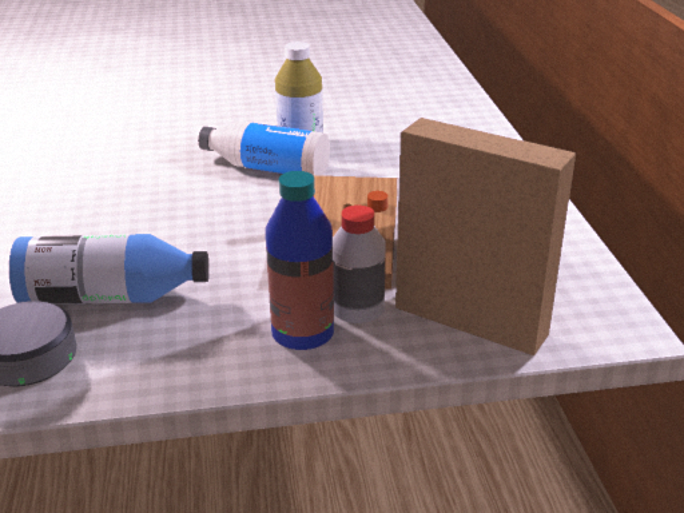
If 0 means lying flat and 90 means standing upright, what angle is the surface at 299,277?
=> roughly 90°
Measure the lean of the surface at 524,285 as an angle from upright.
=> roughly 0°
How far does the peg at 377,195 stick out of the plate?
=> roughly 0.6 inches
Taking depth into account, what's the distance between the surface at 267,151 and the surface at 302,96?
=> roughly 3.3 inches
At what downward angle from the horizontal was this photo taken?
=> roughly 32°
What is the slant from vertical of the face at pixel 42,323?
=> roughly 90°
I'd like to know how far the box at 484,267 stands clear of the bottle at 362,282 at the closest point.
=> roughly 0.4 inches
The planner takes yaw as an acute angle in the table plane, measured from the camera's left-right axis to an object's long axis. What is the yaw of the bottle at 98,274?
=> roughly 2°
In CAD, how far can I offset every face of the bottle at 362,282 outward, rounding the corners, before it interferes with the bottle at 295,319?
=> roughly 0.3 inches
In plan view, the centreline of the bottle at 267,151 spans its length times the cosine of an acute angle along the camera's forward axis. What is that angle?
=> roughly 69°
